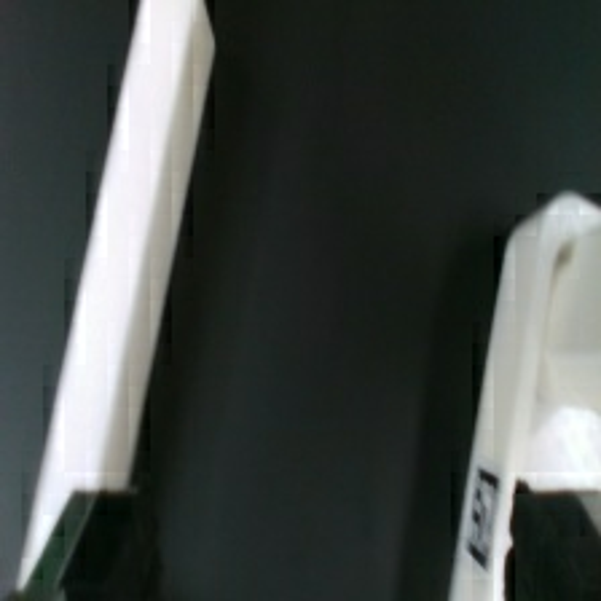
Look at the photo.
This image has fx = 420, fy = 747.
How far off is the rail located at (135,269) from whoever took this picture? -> 15.8 centimeters
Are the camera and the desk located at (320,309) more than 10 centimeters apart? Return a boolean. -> true
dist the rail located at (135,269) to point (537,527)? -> 13.7 centimeters
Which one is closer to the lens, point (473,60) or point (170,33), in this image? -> point (170,33)
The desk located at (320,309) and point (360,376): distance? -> 2.4 centimeters
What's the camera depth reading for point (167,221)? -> 17.3 centimeters
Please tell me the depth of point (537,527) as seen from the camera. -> 7.4 centimeters
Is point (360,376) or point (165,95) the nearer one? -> point (165,95)
